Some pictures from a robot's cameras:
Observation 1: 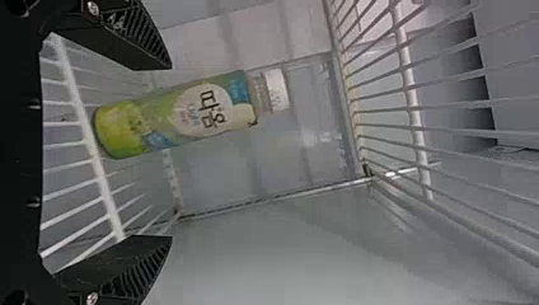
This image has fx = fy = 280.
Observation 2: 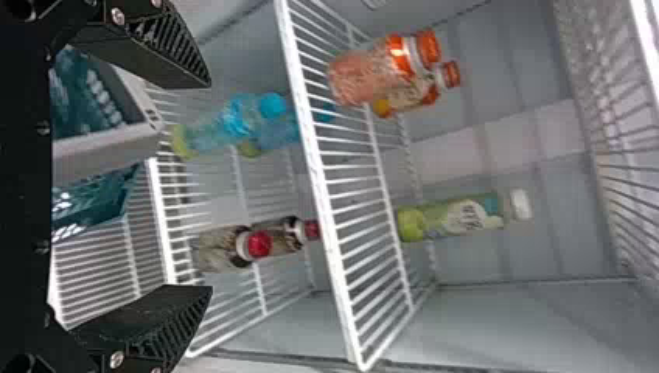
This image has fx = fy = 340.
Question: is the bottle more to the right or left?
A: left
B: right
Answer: B: right

